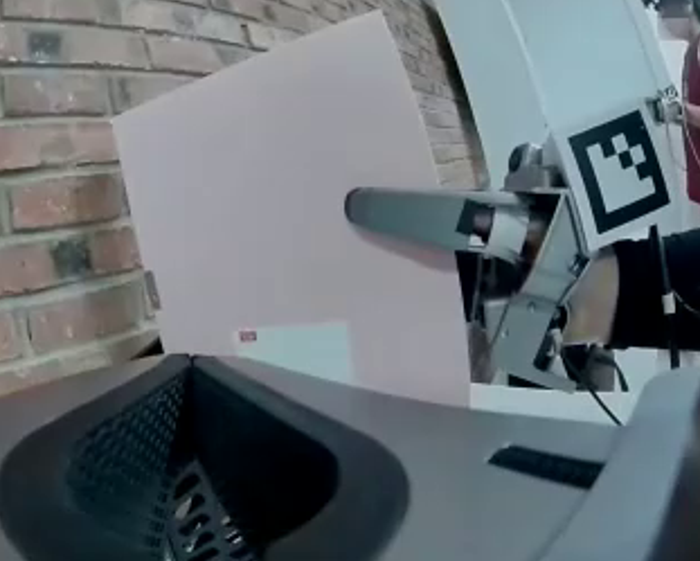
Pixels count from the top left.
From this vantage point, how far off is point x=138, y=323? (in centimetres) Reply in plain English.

Point x=138, y=323 appears at a camera distance of 31.7cm.

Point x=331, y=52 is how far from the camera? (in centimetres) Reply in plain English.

Looking through the camera, point x=331, y=52 is about 20.5cm away.

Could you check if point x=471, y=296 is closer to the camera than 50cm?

Yes.

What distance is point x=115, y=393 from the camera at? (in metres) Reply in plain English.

The z-distance from the camera to point x=115, y=393 is 0.075m.

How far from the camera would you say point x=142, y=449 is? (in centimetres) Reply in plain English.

Along the camera's viewing axis, point x=142, y=449 is 7.9cm out.

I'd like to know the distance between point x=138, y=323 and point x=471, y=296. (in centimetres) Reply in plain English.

Point x=138, y=323 and point x=471, y=296 are 30.7cm apart.

